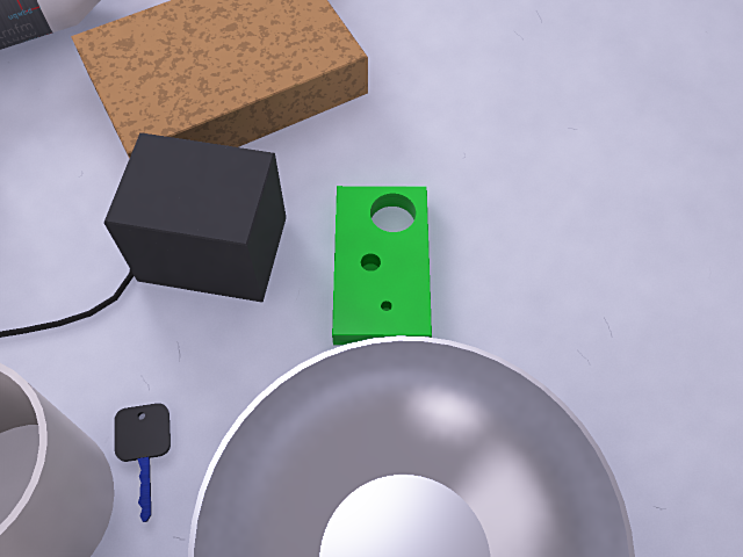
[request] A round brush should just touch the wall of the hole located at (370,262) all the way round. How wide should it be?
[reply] approximately 1 cm
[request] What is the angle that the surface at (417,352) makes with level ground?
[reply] approximately 79°
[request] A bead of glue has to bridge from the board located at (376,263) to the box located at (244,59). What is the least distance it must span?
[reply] approximately 6 cm
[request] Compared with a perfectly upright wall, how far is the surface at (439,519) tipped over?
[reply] approximately 90°
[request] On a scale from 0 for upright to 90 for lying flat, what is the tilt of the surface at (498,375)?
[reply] approximately 12°
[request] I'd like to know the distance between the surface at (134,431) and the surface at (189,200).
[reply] approximately 12 cm
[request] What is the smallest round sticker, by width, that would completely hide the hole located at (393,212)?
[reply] approximately 3 cm
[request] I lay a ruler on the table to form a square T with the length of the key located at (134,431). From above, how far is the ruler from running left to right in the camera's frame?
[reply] approximately 10°
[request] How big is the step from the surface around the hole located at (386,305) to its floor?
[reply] approximately 1 cm
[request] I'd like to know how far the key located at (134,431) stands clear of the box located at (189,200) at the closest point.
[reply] approximately 7 cm
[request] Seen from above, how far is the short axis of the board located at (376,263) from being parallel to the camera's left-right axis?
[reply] approximately 0°
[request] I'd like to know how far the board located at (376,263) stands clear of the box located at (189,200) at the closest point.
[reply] approximately 3 cm
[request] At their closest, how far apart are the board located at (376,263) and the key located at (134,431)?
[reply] approximately 9 cm
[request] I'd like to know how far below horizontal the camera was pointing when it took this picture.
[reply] approximately 62°
